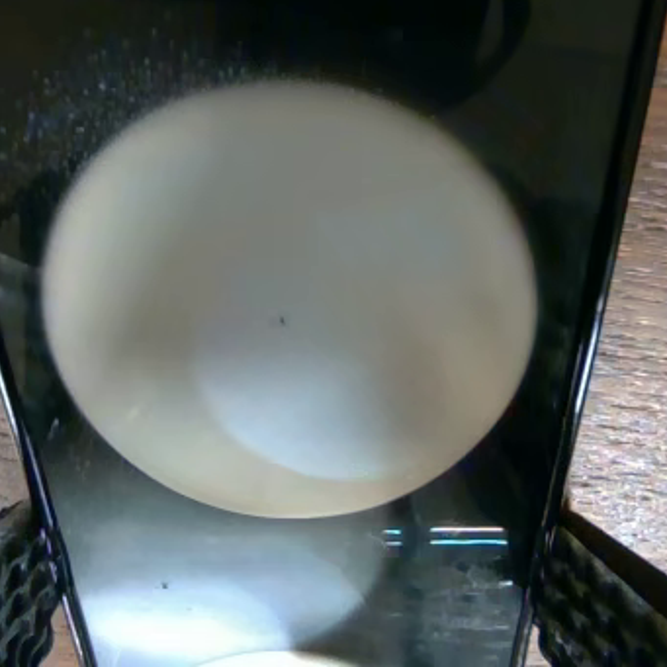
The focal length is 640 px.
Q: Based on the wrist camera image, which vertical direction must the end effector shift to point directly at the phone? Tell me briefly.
Seen from the hand camera, aiming at the phone calls for a shift up.
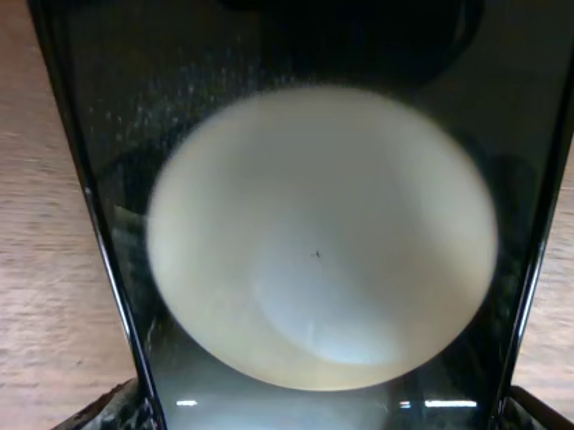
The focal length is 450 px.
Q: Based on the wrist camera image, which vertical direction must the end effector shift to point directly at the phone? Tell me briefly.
Seen from the hand camera, aiming at the phone calls for a shift up.
